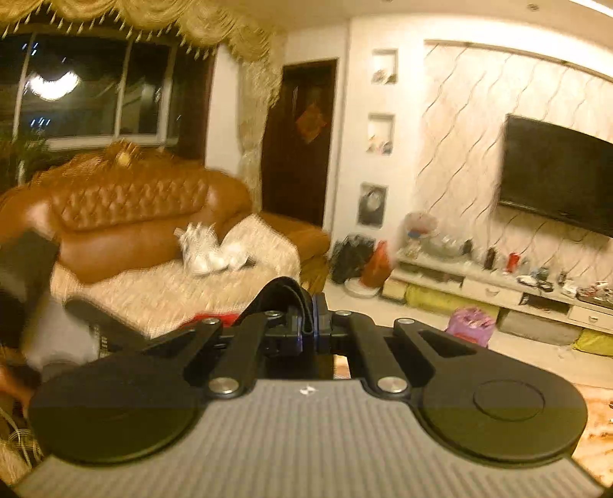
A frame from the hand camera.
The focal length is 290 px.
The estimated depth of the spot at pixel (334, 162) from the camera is 272.3 cm.
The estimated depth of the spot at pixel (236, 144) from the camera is 295.3 cm.
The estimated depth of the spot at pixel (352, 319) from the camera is 9.4 cm.
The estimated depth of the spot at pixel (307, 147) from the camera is 286.6 cm.
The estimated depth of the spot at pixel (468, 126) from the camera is 184.6 cm.
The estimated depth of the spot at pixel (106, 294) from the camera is 110.7 cm.
